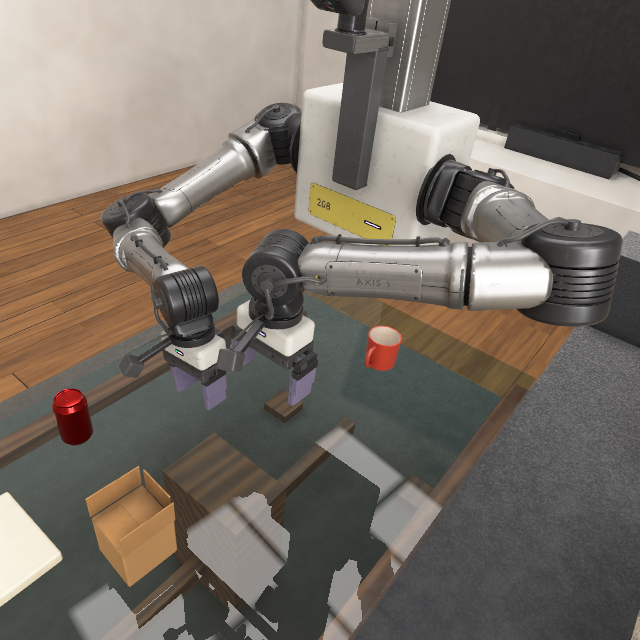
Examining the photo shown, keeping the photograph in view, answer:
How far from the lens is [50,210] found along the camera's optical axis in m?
3.021

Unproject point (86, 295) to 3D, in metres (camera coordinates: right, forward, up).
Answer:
(-1.058, 2.397, 0.111)

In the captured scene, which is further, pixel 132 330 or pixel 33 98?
pixel 33 98

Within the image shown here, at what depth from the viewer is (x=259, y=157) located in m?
1.078

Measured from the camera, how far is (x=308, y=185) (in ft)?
3.603

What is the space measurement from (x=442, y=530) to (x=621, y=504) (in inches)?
17.34

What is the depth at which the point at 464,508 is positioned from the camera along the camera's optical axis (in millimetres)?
1149

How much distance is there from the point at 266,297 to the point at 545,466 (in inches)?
38.12

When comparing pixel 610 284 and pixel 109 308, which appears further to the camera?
pixel 109 308

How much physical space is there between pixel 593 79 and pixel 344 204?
2.197 meters

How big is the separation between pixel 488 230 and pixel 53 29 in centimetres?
283.5

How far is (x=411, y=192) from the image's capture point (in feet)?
3.125

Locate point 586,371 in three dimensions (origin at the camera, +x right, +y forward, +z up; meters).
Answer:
(0.796, 1.581, -0.154)

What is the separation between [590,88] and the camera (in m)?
2.598

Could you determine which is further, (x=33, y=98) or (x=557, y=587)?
(x=33, y=98)

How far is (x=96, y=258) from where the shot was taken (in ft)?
8.720

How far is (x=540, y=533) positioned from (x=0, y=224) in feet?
9.635

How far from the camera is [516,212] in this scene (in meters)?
0.731

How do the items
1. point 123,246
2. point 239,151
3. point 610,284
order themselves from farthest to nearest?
point 239,151 > point 123,246 > point 610,284

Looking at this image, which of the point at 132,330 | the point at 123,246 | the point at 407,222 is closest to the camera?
the point at 123,246

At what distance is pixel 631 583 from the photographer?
104.7 cm

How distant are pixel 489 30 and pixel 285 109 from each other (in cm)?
220.7

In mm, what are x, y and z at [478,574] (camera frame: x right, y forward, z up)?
(309, 1030, -495)
